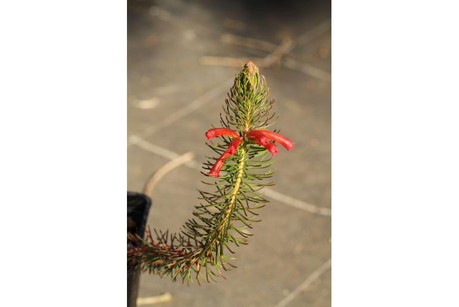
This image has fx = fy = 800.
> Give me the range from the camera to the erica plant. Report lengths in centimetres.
42.6 centimeters
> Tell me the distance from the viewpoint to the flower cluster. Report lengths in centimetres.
41.2 centimeters
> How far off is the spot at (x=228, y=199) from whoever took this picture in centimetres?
42.8 centimeters
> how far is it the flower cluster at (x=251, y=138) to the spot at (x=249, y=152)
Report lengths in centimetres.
1.3 centimeters
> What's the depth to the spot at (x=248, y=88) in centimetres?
40.6 centimeters
